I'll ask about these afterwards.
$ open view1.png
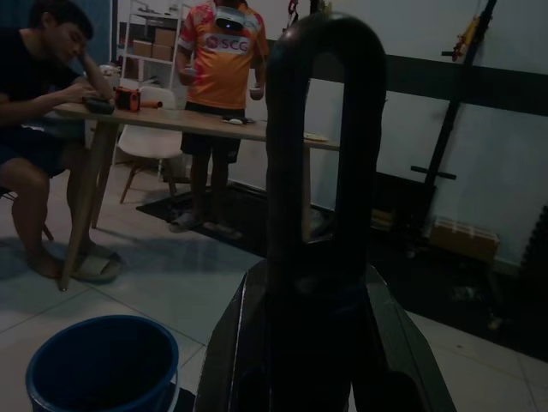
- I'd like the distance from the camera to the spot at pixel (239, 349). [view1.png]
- Roughly 0.07 m from the viewpoint.
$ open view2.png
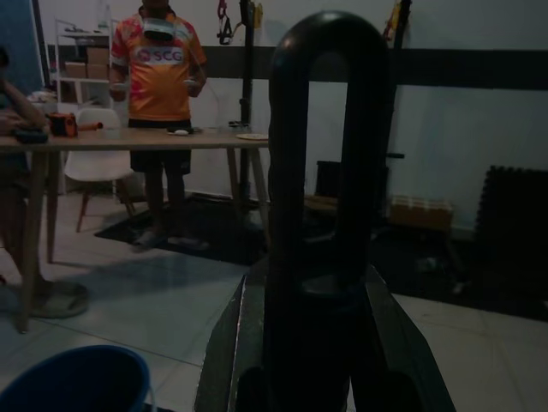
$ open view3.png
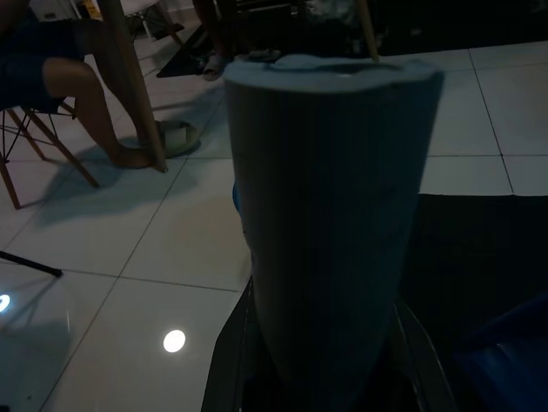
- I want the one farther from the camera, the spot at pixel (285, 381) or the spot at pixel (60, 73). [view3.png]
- It's the spot at pixel (60, 73).
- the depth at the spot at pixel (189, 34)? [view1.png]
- That's 1.71 m.
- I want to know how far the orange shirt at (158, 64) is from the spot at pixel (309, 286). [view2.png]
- Best guess: 1.83 m.
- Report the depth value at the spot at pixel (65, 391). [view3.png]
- I'd estimate 0.84 m.
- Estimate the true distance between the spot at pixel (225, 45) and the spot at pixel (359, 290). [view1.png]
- Straight line: 1.81 m.
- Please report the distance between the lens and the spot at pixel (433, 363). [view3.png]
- It's about 0.07 m away.
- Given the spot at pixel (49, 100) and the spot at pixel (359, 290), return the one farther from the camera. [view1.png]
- The spot at pixel (49, 100), by depth.
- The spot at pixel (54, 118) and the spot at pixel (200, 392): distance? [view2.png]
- About 1.52 m.
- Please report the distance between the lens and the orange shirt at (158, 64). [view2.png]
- I'd estimate 1.68 m.
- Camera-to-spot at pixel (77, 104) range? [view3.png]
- 1.15 m or so.
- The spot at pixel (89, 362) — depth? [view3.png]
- About 0.88 m.
